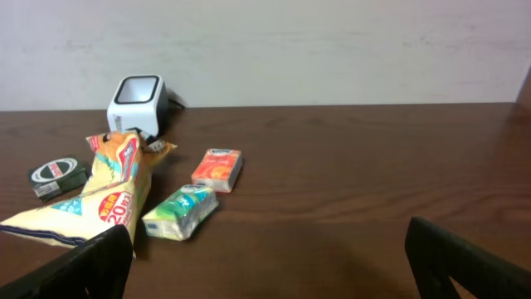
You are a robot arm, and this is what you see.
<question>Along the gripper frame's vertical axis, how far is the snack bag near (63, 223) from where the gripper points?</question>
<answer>10.3 centimetres down</answer>
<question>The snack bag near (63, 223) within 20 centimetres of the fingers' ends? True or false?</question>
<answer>false</answer>
